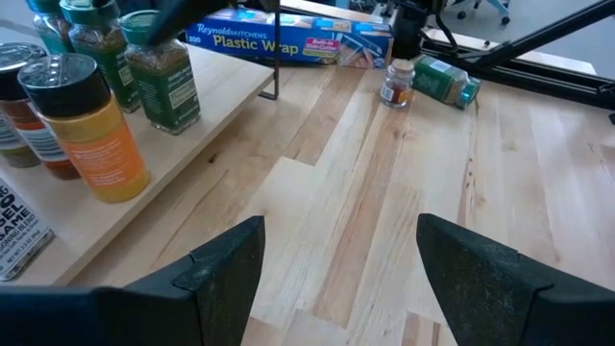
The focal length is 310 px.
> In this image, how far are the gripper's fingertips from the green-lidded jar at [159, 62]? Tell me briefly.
The green-lidded jar at [159, 62] is 24.1 cm away.
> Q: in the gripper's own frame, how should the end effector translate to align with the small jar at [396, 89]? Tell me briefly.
I'd say 11.3 cm to the right and 1.8 cm up.
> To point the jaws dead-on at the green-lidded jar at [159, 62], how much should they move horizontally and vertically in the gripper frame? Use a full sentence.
It's 14.1 cm to the left and 5.5 cm up in the gripper's frame.
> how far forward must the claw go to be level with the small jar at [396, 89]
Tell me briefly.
36.6 cm forward.
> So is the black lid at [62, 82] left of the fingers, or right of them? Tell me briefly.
Left, judging by the image.
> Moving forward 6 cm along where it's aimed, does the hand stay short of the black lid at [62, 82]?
yes
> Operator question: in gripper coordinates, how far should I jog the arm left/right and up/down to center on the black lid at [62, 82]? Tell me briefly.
Shift 16.1 cm to the left and 4.5 cm up.
